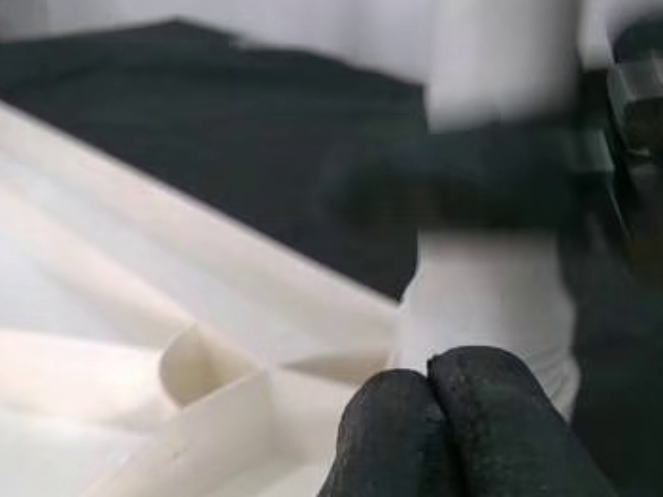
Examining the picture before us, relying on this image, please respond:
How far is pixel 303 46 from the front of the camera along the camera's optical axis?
0.859 metres

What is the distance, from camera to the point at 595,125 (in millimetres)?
165

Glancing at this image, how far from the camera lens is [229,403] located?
0.220 m

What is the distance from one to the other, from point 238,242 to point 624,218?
19.6 centimetres

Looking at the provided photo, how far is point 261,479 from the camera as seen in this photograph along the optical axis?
224 mm

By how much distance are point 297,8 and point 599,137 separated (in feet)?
2.399

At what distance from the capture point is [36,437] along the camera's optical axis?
0.263 meters

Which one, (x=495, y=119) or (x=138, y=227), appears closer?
(x=495, y=119)

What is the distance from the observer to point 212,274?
34.7cm

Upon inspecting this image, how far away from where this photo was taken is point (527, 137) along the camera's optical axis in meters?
0.165

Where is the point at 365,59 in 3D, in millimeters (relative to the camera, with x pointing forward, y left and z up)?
(807, -36, 193)

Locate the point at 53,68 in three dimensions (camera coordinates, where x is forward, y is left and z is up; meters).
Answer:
(0.849, 0.292, 0.188)

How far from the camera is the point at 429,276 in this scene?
7.67 inches

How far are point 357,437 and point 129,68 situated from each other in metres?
0.824

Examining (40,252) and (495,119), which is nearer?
(495,119)

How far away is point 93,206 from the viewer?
0.428 meters

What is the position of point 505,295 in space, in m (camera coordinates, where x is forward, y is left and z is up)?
(0.186, -0.043, -0.012)

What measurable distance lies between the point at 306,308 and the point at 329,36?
58.8 centimetres

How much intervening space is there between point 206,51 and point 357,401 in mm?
845

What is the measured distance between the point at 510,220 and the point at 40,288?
0.253 meters
